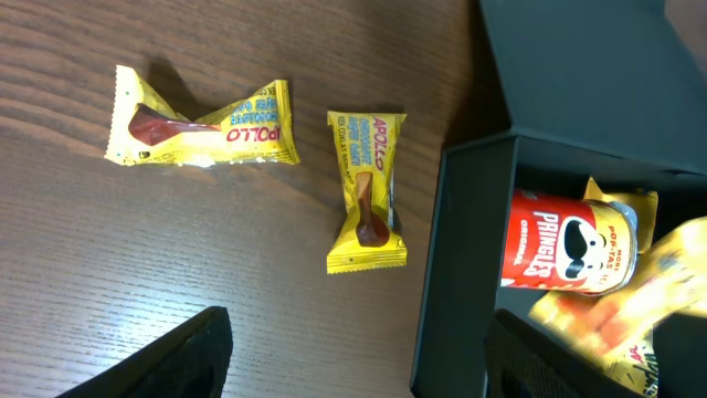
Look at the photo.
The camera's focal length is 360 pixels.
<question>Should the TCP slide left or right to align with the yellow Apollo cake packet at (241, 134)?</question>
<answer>left</answer>
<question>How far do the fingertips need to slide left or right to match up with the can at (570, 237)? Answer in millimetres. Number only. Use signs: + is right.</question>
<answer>+128</answer>
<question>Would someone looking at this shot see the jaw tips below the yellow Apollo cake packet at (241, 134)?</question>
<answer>Yep</answer>
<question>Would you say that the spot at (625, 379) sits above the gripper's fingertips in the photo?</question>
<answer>Nope</answer>
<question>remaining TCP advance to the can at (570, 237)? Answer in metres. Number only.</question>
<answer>0.110</answer>
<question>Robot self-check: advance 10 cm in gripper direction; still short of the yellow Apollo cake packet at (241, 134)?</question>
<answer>Yep</answer>
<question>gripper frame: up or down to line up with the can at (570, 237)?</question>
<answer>down</answer>
